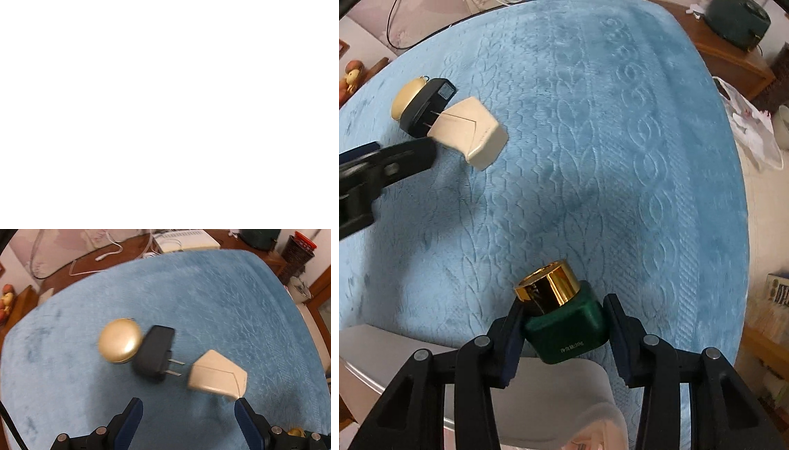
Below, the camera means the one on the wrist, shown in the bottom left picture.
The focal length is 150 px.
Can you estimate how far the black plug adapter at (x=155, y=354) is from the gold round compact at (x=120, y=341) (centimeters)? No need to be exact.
5 centimeters
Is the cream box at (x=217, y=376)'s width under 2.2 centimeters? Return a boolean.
False
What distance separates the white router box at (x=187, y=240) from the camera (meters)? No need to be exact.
0.59 meters
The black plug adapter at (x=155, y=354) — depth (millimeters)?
145 millimeters
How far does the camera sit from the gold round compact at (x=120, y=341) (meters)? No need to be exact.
0.15 meters
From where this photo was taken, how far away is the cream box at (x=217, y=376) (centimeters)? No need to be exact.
14 centimeters
